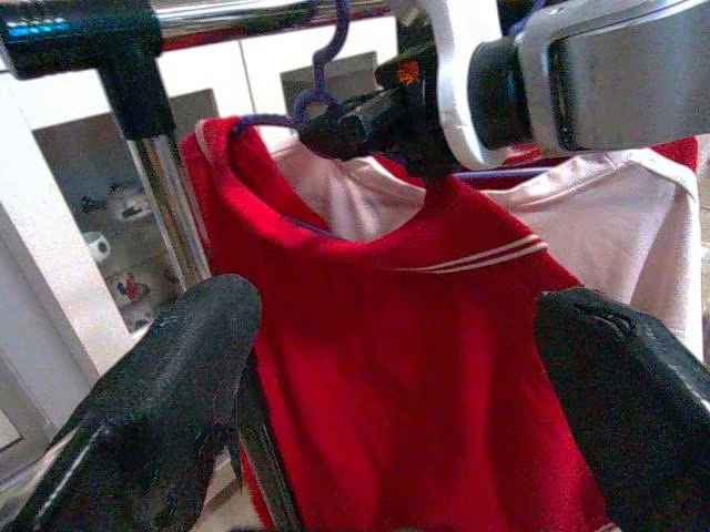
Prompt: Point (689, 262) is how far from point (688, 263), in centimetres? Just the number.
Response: 0.1

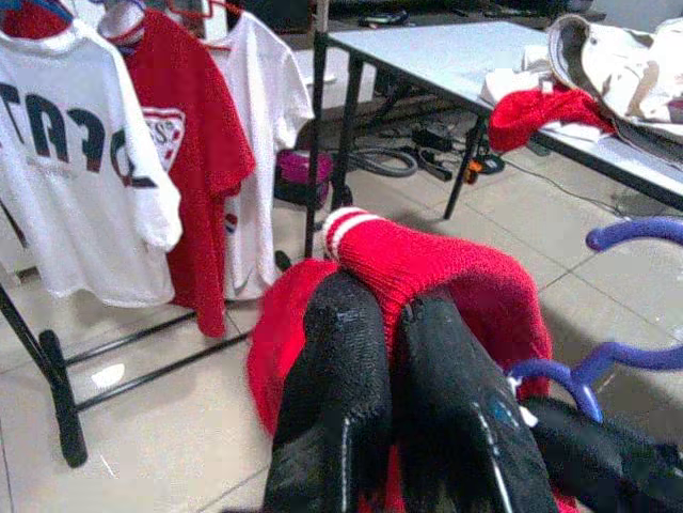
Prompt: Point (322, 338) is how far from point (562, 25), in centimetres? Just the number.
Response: 86.6

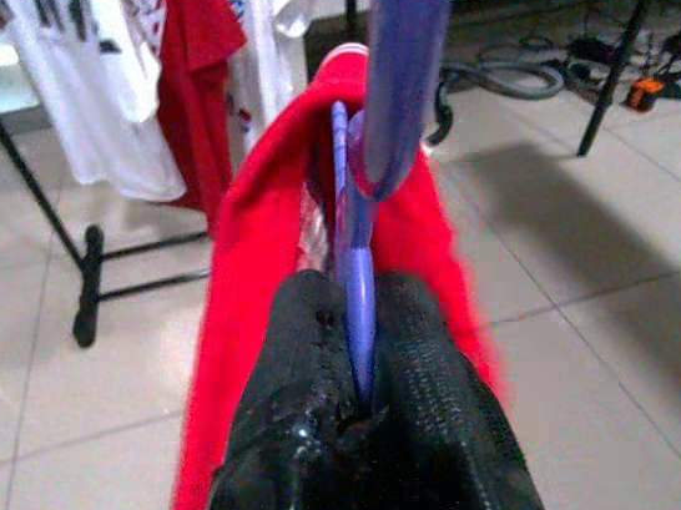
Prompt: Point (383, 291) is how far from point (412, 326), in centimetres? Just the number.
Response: 1.1

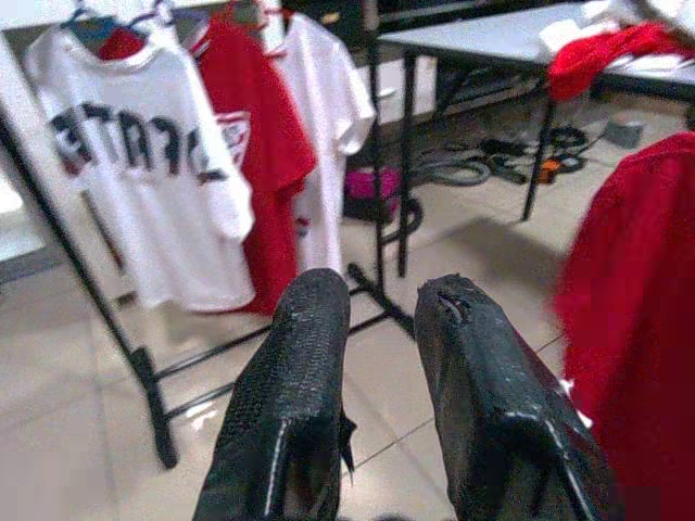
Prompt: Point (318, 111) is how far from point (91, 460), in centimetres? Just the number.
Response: 85.9

